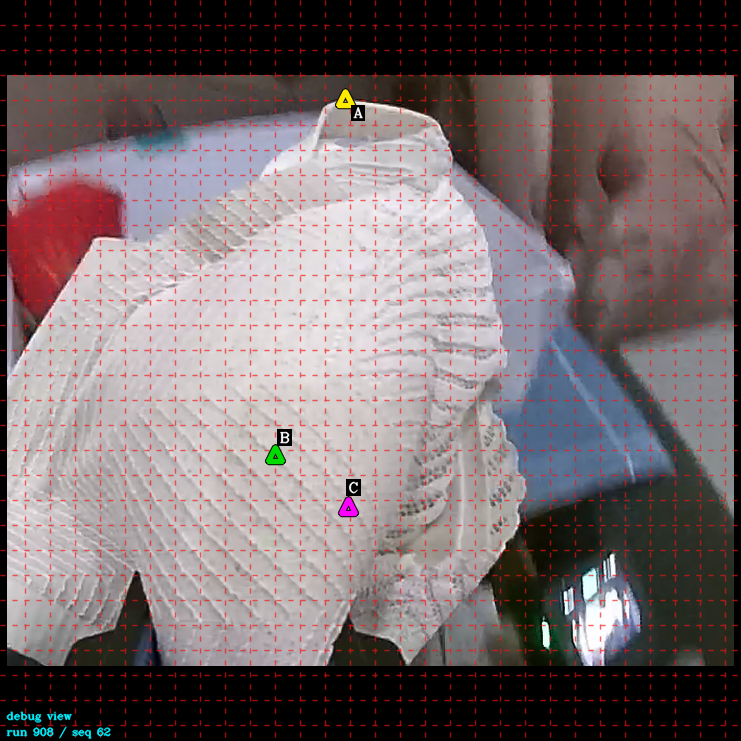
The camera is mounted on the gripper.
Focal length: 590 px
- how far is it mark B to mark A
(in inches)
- 20.6 inches
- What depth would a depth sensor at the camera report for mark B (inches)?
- 3.8 inches
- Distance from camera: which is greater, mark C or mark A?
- Mark A
